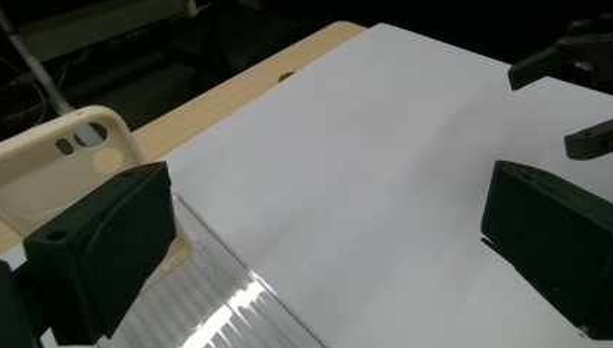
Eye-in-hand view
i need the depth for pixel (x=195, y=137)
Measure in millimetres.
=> 420 mm
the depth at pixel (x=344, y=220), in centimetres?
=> 33.6 cm
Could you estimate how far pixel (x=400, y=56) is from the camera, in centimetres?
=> 55.2 cm
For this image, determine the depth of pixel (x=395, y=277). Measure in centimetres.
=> 29.5 cm
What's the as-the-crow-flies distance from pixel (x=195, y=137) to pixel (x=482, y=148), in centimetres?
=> 37.1 cm
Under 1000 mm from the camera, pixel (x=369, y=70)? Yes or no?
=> yes
